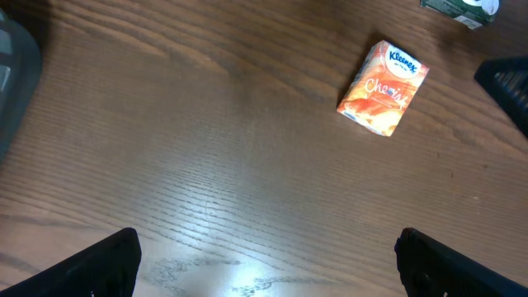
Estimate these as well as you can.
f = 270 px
Sideways move to line up with the green box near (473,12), please. Round it. Answer: right: 8 in
need to line the fingers up with the orange tissue pack, which way, left or right? Answer: right
What's the distance from my viewpoint to the green box? Round it. Answer: 10 in
Along the approach direction, how far is the orange tissue pack past the fingertips? Round it. Answer: 7 in
Along the tool's up/down axis, how far is the green box from the gripper's pointing line? Round it. Answer: up: 3 in
As the gripper's camera sees it, which way, up or down, to aim at the orange tissue pack? Answer: up
